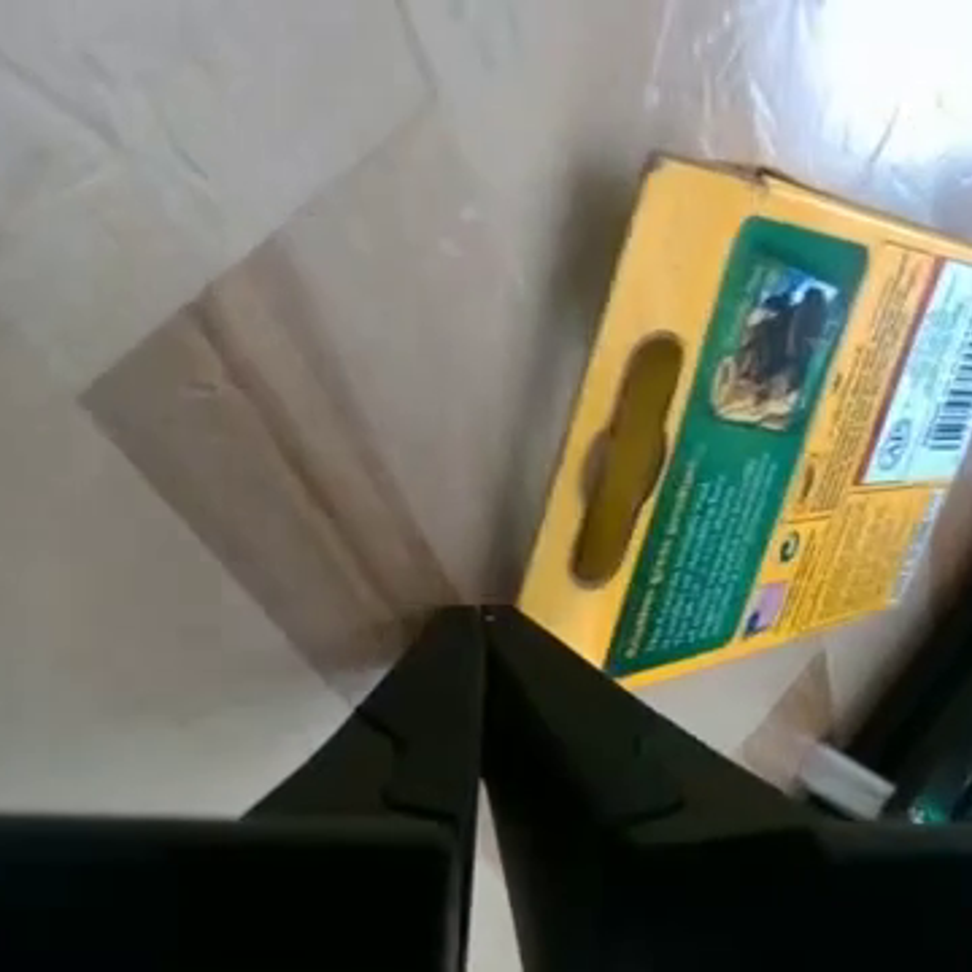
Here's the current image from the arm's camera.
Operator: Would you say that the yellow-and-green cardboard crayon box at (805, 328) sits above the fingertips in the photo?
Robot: yes
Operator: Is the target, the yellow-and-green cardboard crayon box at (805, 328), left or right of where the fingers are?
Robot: right
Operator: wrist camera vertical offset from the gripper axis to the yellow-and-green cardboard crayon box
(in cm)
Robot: 3.5 up
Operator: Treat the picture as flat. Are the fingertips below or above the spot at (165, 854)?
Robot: above
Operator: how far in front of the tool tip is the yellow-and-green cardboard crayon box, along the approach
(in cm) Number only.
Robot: 2.3
